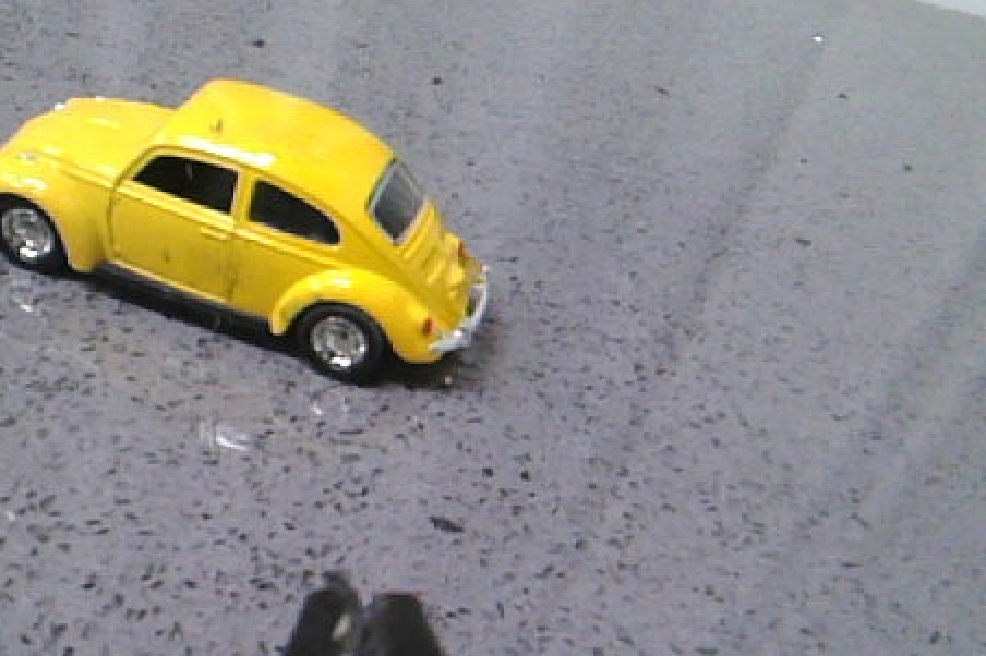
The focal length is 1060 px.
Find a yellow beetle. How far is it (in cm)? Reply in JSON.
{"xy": [254, 201], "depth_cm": 20.5}
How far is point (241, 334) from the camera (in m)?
0.224
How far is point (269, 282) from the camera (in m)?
0.211
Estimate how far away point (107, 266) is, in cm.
22.1
